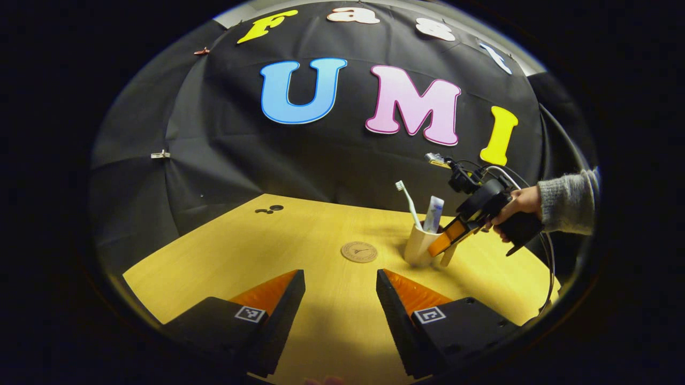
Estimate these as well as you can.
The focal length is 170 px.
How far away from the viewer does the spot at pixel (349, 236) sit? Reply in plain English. Along the camera's viewing axis, the spot at pixel (349, 236) is 484 millimetres out.
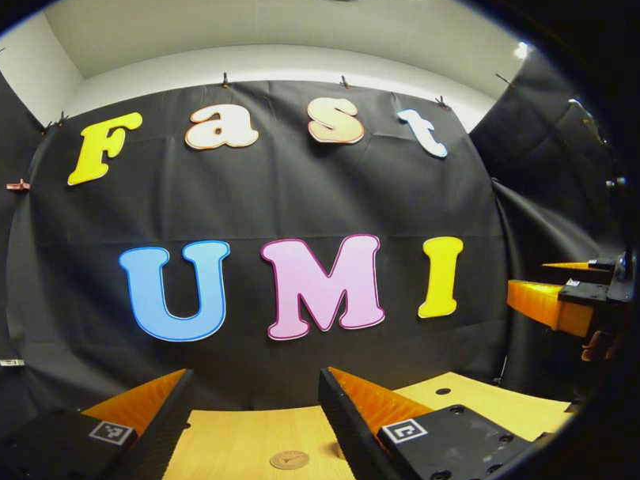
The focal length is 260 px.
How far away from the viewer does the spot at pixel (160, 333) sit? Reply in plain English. Along the camera's viewing axis, the spot at pixel (160, 333) is 552 millimetres out.
